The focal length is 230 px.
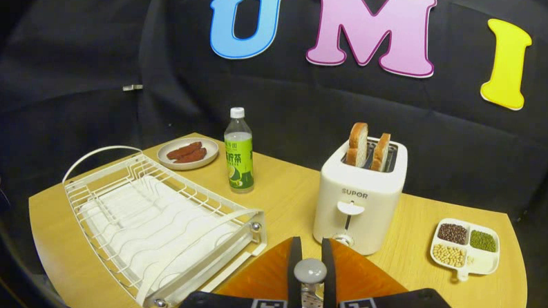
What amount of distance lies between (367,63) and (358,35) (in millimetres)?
94

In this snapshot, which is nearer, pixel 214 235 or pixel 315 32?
pixel 214 235

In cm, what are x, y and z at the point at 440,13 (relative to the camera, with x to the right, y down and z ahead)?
(40.4, -42.4, 34.8)

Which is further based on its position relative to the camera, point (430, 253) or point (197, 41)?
point (197, 41)

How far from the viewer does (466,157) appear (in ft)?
1.51

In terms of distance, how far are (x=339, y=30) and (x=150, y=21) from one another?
0.89 meters

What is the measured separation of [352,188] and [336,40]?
1.554 feet

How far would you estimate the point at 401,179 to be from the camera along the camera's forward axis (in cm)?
26.7

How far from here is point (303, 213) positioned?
44.2 cm

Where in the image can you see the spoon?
(311, 272)

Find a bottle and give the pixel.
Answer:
(239, 151)

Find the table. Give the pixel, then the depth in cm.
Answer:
(280, 201), 48.1 cm

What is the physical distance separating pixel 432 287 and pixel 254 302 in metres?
0.34

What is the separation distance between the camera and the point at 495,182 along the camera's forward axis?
429 millimetres

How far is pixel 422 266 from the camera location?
0.27m

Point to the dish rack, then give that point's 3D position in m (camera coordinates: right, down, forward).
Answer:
(156,222), at (-0.239, 0.153, 0.386)

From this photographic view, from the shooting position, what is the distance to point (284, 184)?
55.0 centimetres

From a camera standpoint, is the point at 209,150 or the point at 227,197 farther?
the point at 209,150

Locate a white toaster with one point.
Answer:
[359,201]

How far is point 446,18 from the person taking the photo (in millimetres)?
346

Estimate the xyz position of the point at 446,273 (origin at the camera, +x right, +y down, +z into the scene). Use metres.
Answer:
(0.267, 0.233, 0.238)

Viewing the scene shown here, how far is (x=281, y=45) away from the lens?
597 mm
